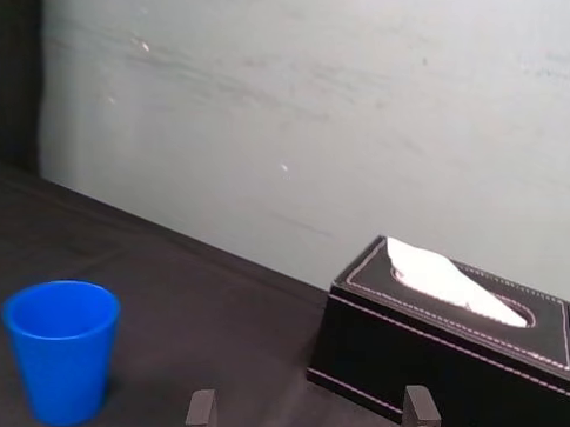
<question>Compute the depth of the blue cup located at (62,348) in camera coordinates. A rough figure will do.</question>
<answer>Approximately 26 cm</answer>
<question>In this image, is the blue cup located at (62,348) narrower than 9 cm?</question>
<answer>Yep</answer>
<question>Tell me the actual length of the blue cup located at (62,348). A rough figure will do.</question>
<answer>Approximately 10 cm</answer>
